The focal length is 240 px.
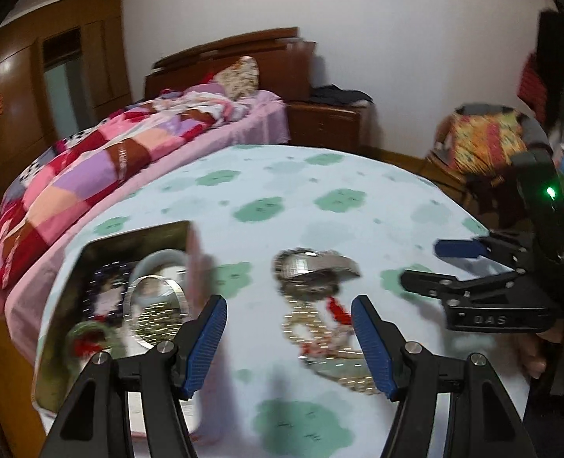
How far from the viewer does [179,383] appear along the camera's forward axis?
60 mm

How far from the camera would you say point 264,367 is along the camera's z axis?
15.4 centimetres

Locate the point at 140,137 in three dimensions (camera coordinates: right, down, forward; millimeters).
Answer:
(-631, -414, 883)

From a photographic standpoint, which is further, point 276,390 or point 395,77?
point 395,77

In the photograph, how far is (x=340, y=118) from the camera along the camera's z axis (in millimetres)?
1384

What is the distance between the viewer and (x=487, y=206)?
0.670 metres

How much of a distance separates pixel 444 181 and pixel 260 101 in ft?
4.083

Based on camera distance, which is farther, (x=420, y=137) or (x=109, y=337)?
(x=420, y=137)

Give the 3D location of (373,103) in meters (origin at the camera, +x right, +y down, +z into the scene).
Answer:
(0.679, -0.949, 1.541)

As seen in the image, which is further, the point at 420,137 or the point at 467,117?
the point at 420,137

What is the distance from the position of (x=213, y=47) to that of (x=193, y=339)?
2349 mm

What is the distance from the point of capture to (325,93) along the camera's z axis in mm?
1499

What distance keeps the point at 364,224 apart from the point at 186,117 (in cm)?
119.1

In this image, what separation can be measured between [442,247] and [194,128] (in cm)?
117.9

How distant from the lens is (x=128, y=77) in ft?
7.784

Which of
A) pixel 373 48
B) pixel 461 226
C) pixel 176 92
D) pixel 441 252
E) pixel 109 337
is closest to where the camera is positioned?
pixel 109 337

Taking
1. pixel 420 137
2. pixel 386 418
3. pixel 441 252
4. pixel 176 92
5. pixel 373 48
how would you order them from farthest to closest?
pixel 176 92
pixel 420 137
pixel 373 48
pixel 441 252
pixel 386 418

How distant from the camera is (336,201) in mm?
305

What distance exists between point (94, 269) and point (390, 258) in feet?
1.085

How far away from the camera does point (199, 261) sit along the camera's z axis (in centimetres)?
21.0

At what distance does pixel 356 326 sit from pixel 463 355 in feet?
0.414

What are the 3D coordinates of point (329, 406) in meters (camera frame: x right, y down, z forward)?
(0.031, 0.119, 0.127)

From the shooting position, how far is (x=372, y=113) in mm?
1601
